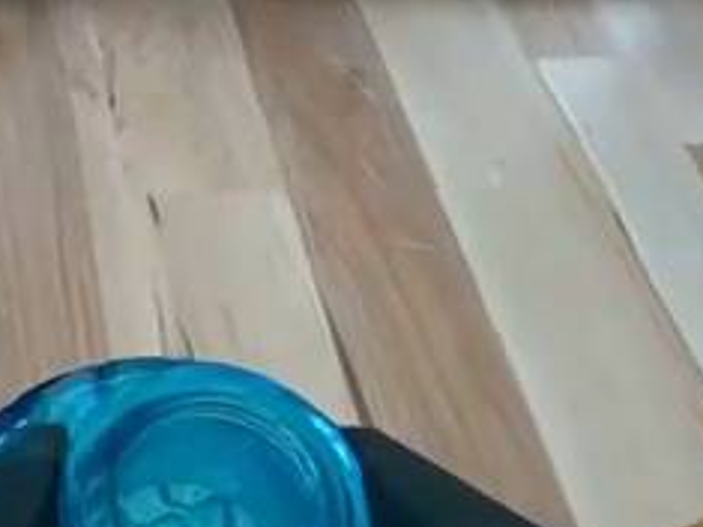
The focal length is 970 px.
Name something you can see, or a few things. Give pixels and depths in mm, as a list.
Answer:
- teal vase (195,519): 89 mm

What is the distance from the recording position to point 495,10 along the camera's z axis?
1.124 feet

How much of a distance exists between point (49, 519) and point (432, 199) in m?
0.21

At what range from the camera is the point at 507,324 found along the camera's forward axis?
0.855 feet

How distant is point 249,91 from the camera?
0.936 ft

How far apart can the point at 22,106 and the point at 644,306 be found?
175 millimetres

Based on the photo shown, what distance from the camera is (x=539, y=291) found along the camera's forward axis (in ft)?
0.89

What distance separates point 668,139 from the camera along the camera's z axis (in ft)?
1.07

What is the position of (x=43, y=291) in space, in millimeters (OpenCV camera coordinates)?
(-73, 7, 222)

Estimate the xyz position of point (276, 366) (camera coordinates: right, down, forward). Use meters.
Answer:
(-0.018, 0.024, 0.230)

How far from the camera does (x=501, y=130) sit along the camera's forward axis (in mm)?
307

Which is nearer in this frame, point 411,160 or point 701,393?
point 701,393

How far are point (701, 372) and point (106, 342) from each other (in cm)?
15.3

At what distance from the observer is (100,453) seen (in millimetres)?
89

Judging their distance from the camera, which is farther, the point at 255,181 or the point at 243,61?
the point at 243,61

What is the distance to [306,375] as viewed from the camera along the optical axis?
0.761ft

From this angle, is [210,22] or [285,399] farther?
[210,22]

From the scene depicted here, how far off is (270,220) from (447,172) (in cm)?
5.8
